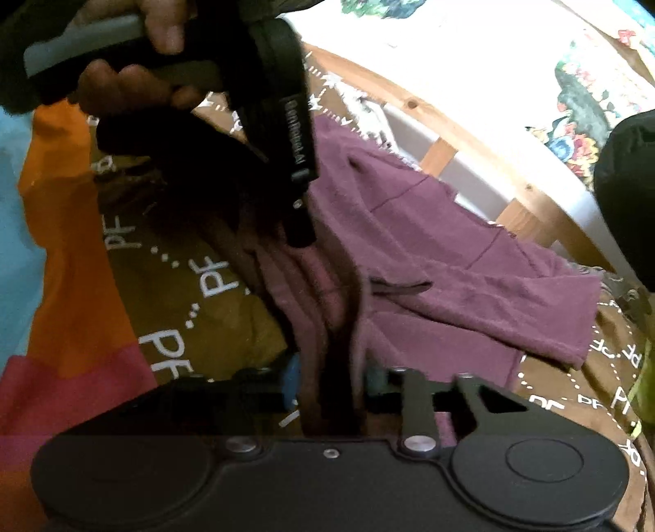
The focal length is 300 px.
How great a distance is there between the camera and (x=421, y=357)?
7.65 inches

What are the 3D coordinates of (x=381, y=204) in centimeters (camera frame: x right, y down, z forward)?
(5.8, -9.1, 34.7)

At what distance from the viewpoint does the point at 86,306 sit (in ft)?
0.391

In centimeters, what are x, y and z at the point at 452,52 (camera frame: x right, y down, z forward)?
(27.4, -52.4, 50.7)

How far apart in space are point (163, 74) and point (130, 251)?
10.6cm

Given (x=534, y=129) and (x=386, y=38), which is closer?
(x=534, y=129)

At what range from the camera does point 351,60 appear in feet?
1.858

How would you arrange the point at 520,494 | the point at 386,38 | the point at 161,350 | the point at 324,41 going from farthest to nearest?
the point at 324,41 > the point at 386,38 > the point at 161,350 > the point at 520,494

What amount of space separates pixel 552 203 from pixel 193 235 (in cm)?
59.4

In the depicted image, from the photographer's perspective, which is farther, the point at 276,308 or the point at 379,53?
the point at 379,53

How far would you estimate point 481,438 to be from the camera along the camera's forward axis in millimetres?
54

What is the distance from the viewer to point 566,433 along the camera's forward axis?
0.050 meters

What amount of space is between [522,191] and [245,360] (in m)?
0.570

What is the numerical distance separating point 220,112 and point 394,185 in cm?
26.3

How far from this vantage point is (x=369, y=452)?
54 millimetres

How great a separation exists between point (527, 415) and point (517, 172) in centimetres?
57.4

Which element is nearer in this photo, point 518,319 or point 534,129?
point 518,319

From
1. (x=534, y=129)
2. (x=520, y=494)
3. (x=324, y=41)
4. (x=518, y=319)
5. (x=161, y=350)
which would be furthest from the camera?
(x=324, y=41)

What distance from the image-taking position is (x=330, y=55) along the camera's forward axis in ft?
1.901

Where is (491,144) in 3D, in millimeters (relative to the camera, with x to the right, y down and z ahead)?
(310, -270, 494)

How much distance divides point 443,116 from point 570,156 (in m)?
0.296

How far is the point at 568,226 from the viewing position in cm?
45.4

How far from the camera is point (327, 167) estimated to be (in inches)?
13.91
